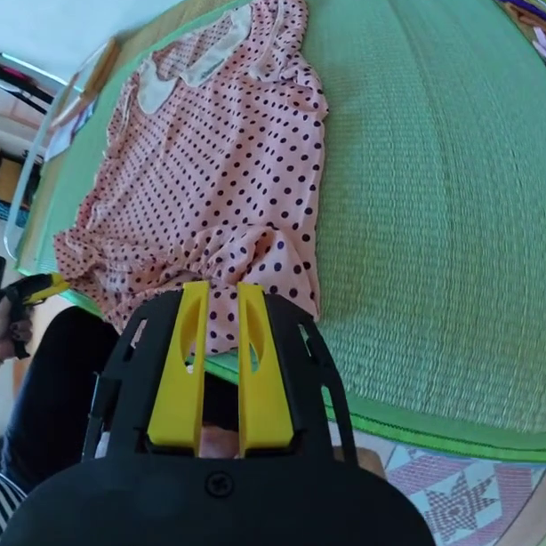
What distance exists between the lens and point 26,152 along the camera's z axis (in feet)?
5.52

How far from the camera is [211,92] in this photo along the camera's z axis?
1.327 ft

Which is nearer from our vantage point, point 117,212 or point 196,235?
point 196,235

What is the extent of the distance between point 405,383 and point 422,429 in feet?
0.17

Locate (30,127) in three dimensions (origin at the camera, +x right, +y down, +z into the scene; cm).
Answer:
(-231.2, -157.7, 147.6)

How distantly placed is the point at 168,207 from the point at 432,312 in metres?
0.41

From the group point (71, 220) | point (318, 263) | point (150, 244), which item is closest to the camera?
point (318, 263)

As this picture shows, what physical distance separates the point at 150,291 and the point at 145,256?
71 millimetres

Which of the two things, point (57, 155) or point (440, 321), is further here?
point (57, 155)

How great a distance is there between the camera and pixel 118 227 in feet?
1.50

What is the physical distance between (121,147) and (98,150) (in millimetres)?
208

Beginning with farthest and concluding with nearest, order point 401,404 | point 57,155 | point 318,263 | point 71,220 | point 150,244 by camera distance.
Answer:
point 57,155, point 71,220, point 150,244, point 318,263, point 401,404

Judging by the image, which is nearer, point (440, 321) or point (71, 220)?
point (440, 321)

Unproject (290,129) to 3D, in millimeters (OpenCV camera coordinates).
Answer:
(29, -190, 307)

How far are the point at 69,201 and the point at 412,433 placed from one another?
1.02 m

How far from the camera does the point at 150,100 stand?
1.712 ft

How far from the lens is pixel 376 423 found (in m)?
0.21

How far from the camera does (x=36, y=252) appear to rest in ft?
2.41

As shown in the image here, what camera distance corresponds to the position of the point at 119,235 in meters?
0.45

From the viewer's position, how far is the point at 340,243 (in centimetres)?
27.2

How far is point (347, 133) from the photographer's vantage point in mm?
294

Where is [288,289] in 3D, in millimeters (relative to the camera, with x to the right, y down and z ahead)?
(16, 17, 260)

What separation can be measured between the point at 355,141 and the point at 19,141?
314.2 centimetres
